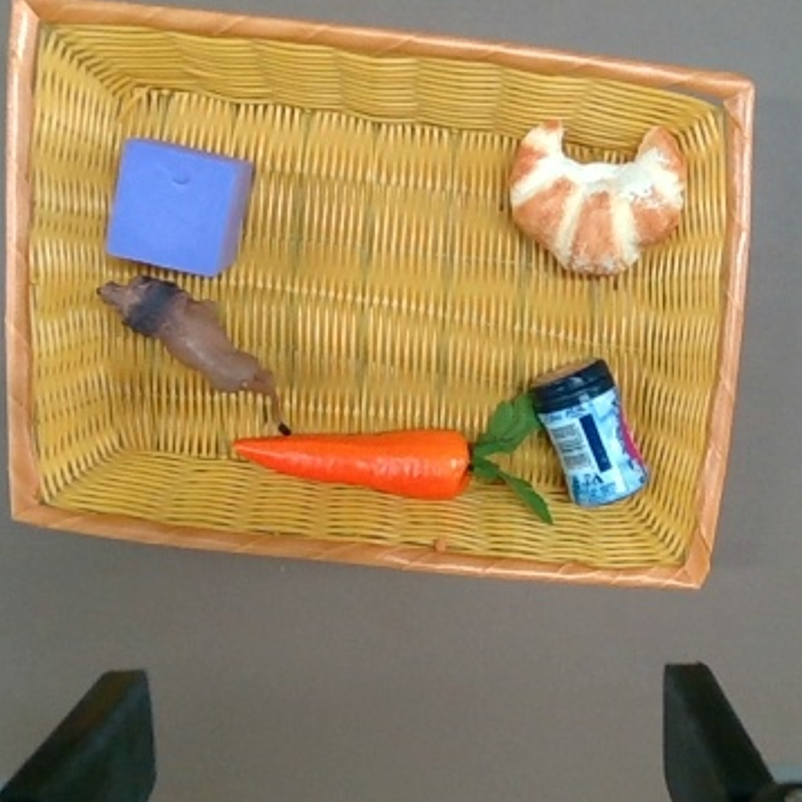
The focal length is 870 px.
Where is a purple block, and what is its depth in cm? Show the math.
Location: (180, 201)
Edge pixels: (165, 265), (191, 151)
Size in pixels = sqrt((191 - 165)^2 + (265 - 151)^2) = 117 px
Real size: about 6.2 cm
Depth = focal length * real size / size in pixels = 870 * 6.2 / 117 = 46.1 cm
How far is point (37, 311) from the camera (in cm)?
46.7
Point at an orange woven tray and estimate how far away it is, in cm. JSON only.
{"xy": [385, 286], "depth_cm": 53.0}
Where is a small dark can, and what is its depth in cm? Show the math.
Location: (576, 398)
Edge pixels: (565, 368), (614, 502)
Size in pixels = sqrt((614 - 565)^2 + (502 - 368)^2) = 143 px
Real size: about 8.2 cm
Depth = focal length * real size / size in pixels = 870 * 8.2 / 143 = 49.9 cm
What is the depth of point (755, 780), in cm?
11.4
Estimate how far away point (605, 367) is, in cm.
50.5
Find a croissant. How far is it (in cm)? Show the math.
Location: (594, 214)
Edge pixels: (512, 194), (682, 205)
Size in pixels = sqrt((682 - 512)^2 + (205 - 194)^2) = 170 px
Real size: about 9.4 cm
Depth = focal length * real size / size in pixels = 870 * 9.4 / 170 = 48.1 cm
